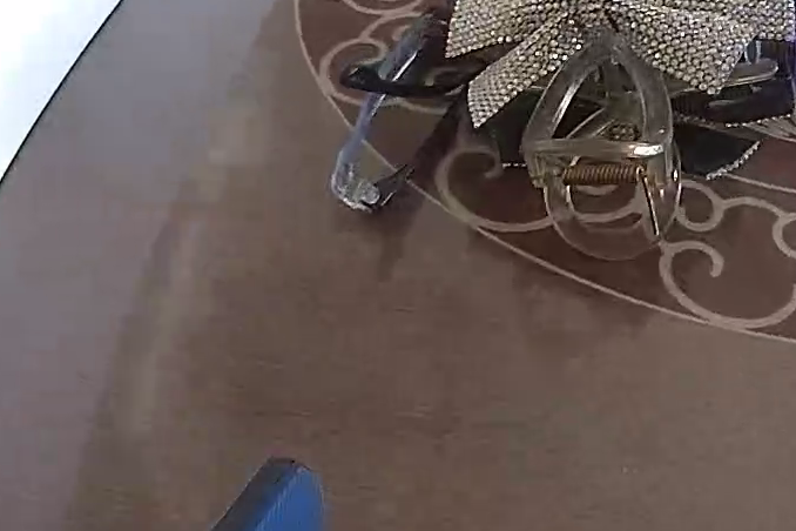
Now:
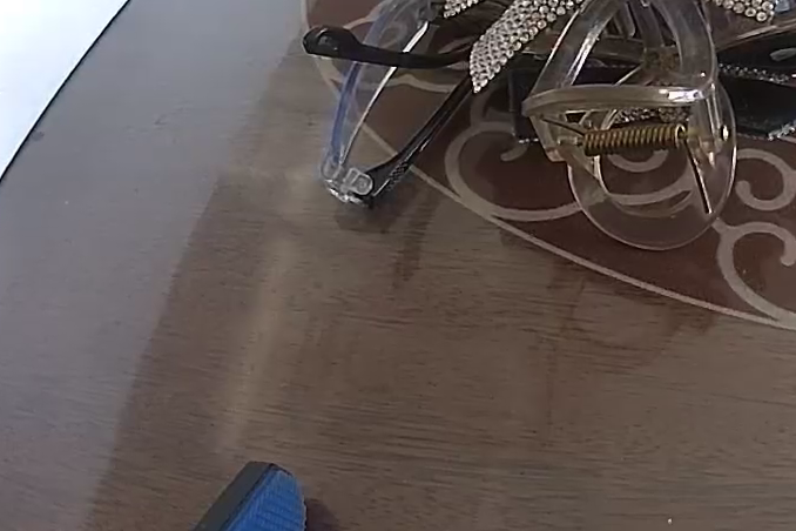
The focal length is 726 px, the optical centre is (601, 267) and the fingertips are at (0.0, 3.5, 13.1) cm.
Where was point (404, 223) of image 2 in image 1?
[392, 228]
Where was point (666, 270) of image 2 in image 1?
[615, 275]
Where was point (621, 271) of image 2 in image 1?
[580, 275]
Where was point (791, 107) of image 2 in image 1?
[724, 152]
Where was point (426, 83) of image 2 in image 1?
[416, 106]
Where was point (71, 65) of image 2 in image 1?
[72, 59]
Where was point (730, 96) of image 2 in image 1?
[678, 142]
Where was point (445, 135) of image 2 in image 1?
[436, 154]
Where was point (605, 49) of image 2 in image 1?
[578, 98]
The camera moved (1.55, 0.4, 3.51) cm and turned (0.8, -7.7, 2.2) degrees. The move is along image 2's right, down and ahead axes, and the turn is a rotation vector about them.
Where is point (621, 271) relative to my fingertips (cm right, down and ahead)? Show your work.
In image 1: (580, 275)
Lens distortion: small
Without the rotation = (580, 275) rotated by (-0.8, 7.7, -2.2) degrees = (678, 284)
Disparity in x = 678 - 621 = 57 px
Pixels from centre = 678 - 601 = 77 px
Depth = (focal length × move right - pixels from centre × move ahead) / disparity = (726 × 1.55 - 77 × 3.51) / 57 = (1125.3 - 270.27) / 57 = 855.03 / 57 = 15.0 cm
Right of the camera = (x - centre x) × depth / focal length = (621 - 601) × 15.0 / 726 = 0.4 cm
Down from the camera = (y - centre y) × depth / focal length = (271 - 267) × 15.0 / 726 = 0.1 cm
Offset = (right, down, depth) - fingertips = (0.4, 0.1, 15.0) - (0.0, 3.5, 13.1) = (0.4, -3.4, 1.9) cm
Between the fingers? no
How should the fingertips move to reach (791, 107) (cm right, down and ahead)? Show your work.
In image 1: (724, 152)
Lens distortion: too large to triangulate
Depth ≈ 13.6 cm
Right of the camera ≈ 3.7 cm
Down from the camera ≈ -3.1 cm
Offset = (right, down, depth) - fingertips = (3.7, -3.1, 13.6) - (0.0, 3.5, 13.1) = (3.7, -6.6, 0.5) cm
Between the fingers? no
